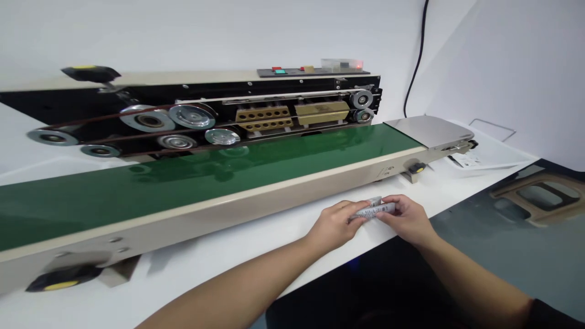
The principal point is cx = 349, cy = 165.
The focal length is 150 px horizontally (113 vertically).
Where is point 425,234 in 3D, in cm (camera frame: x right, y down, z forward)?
(12.3, 14.9, 23.5)

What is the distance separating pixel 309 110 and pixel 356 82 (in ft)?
0.463

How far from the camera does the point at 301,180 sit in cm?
21.0

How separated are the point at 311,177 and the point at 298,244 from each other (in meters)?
0.141

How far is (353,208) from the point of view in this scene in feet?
0.785

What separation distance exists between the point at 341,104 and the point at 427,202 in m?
0.349

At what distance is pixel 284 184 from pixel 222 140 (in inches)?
7.15

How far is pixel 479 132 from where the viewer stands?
54.1cm

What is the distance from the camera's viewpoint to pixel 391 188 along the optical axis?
370mm

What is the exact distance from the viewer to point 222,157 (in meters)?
0.295

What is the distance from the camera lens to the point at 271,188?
19.5cm

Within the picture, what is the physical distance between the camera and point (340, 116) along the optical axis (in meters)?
0.329

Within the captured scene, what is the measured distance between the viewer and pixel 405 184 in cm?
38.7

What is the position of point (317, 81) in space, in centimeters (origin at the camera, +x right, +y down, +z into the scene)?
(-6.2, -21.6, 28.5)

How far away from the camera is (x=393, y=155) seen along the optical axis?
262mm

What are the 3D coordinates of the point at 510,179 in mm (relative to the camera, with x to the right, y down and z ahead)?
(1656, 195, 1488)
